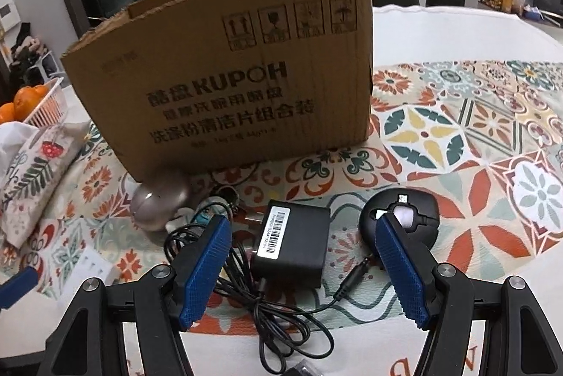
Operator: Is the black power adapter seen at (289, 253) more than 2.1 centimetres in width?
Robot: yes
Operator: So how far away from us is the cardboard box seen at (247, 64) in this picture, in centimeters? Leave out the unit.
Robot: 16.1
